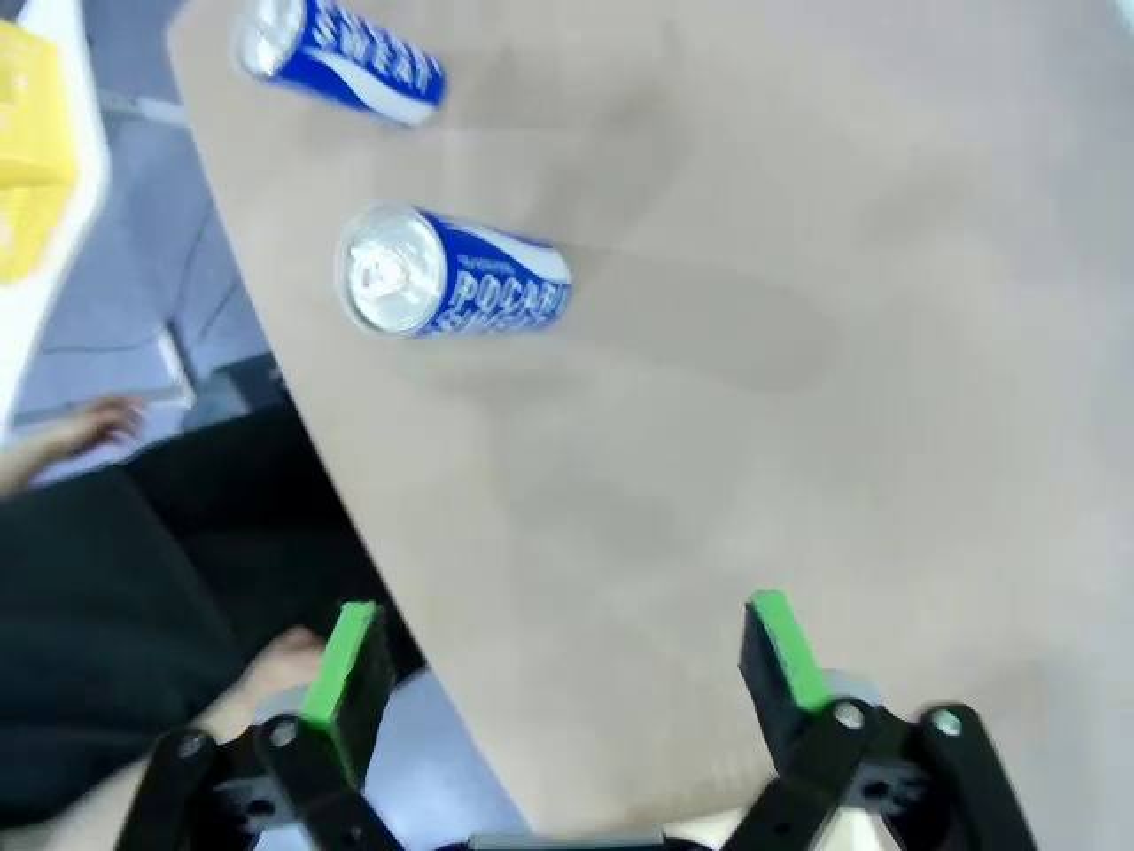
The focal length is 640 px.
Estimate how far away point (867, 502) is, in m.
0.306
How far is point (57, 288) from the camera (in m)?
0.593
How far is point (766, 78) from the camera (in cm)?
28.8
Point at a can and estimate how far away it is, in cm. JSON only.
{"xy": [419, 273], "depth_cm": 23.5}
